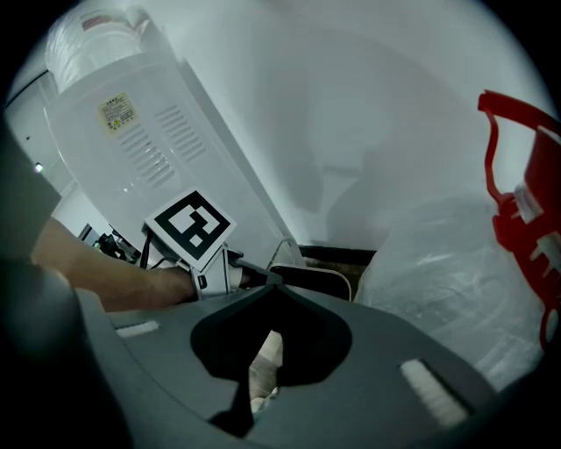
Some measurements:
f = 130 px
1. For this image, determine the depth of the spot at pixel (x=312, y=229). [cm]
around 41.6 centimetres
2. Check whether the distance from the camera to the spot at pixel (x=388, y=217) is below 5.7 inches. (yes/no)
no
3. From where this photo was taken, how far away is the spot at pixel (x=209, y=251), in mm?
around 106 millimetres
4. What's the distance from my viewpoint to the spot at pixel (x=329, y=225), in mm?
around 369 millimetres
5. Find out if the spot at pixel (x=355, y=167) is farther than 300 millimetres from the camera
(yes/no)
no
